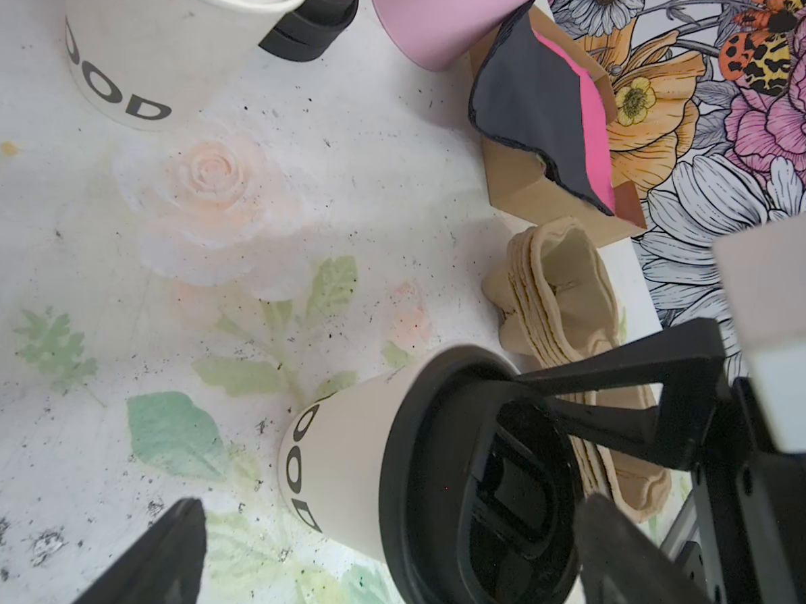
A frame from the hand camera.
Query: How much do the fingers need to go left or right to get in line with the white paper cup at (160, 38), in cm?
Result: left by 9.2
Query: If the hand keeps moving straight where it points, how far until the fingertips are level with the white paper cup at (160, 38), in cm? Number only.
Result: 13.5
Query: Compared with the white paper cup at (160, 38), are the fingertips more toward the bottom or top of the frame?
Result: bottom
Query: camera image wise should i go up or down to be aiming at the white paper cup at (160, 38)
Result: up
